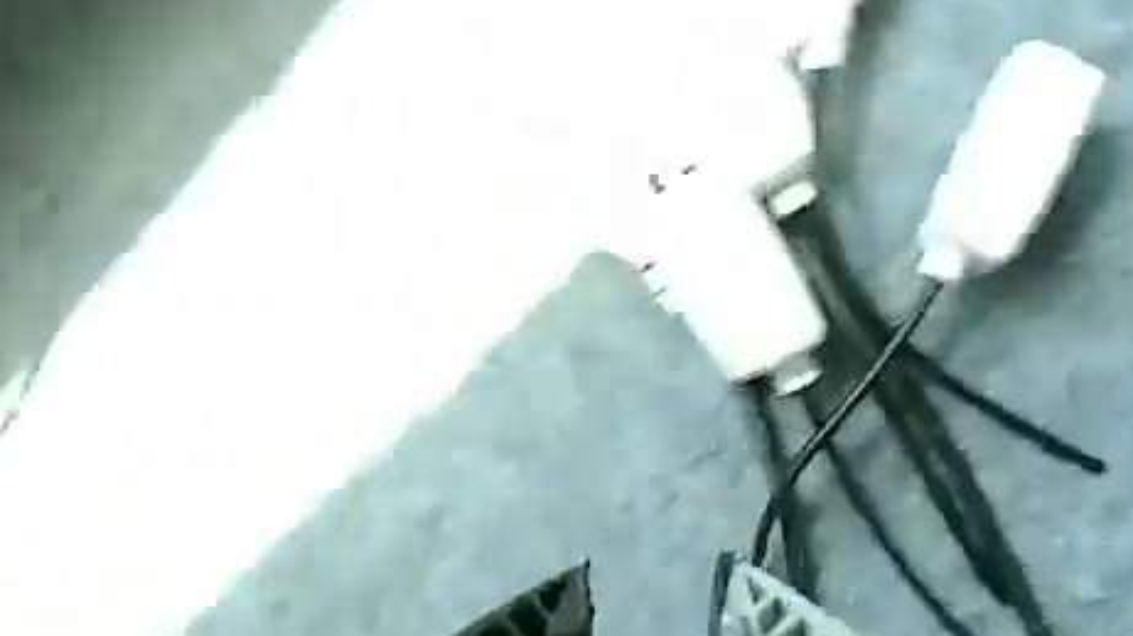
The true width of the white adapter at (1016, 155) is 1.0 inches.
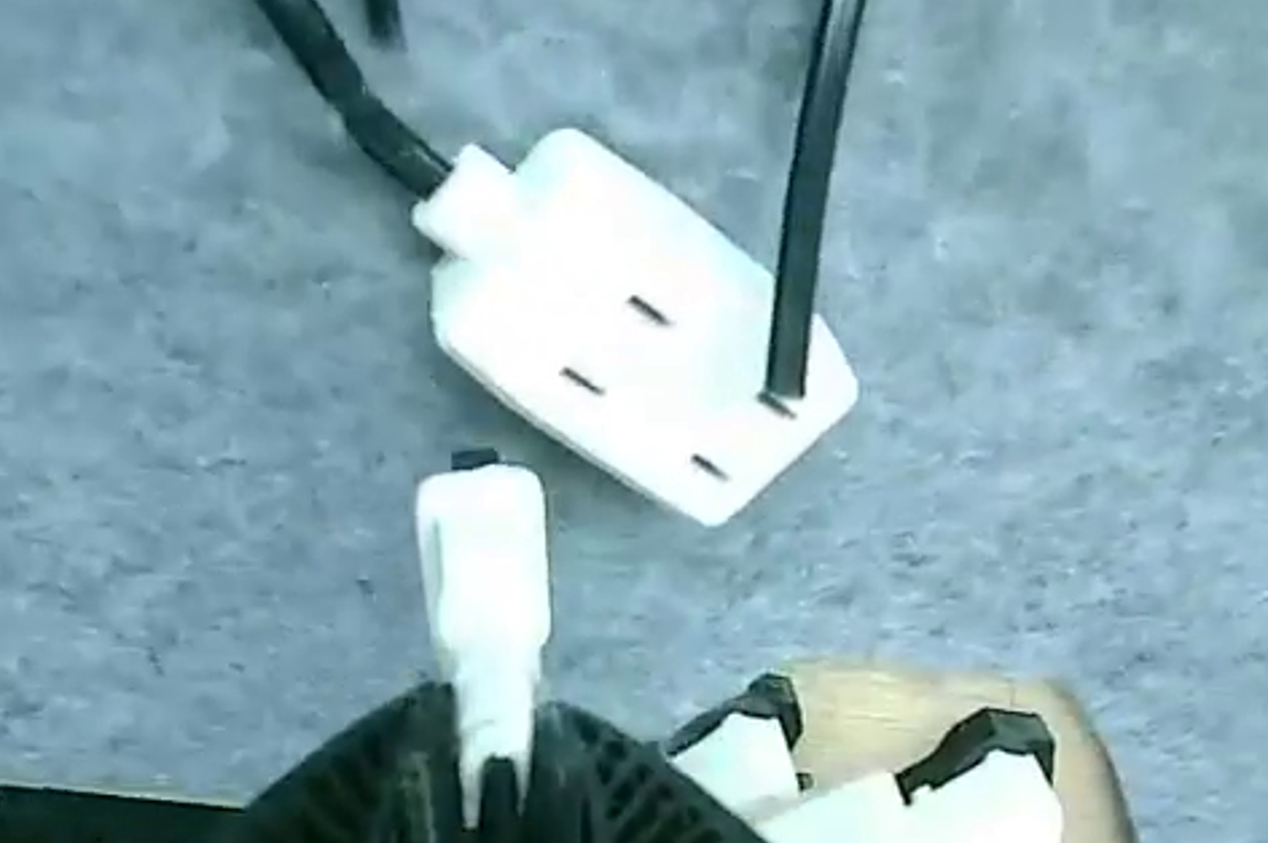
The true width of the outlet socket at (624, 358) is 1.3 inches.
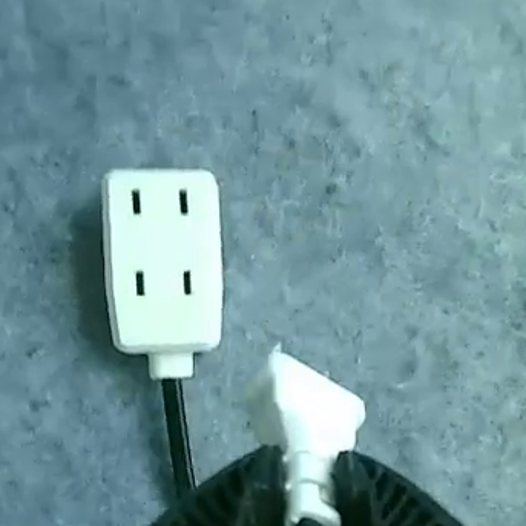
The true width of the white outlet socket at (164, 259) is 1.1 inches.
